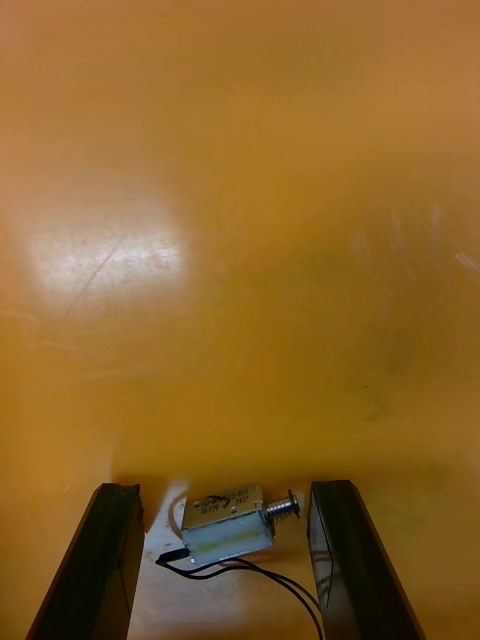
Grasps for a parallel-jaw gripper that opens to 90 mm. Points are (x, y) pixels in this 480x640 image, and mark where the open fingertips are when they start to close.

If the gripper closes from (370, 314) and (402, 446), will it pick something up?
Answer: No

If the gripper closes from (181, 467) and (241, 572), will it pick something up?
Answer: Yes

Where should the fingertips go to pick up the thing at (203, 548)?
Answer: [[211, 455], [248, 571]]

